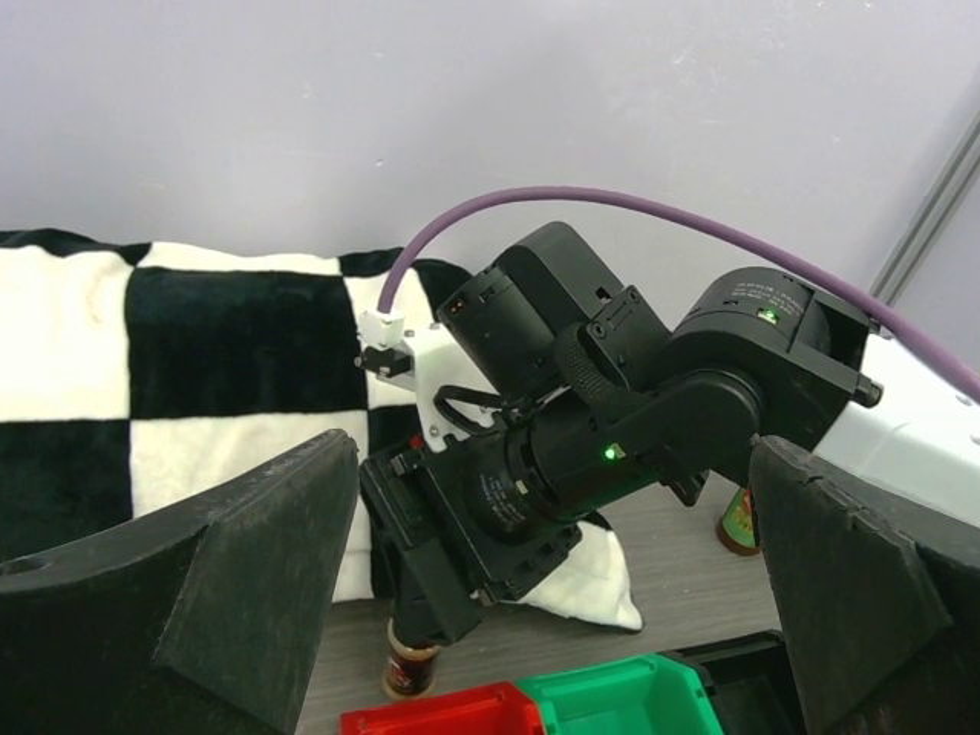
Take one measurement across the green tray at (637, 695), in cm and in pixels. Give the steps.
Physical span ≈ 12.6 cm
Edges: (527, 694), (706, 694)
Span in the image = 706 − 527 = 179 px
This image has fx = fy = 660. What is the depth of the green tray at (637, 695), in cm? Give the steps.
Distance = focal length × physical span ÷ span in the image = 660 × 12.6 ÷ 179 = 46.5 cm
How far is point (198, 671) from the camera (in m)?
0.085
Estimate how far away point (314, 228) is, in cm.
67.3
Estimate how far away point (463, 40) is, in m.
0.602
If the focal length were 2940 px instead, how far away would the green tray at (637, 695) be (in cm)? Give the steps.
Distance = focal length × physical span ÷ span in the image = 2940 × 12.6 ÷ 179 = 206.9 cm
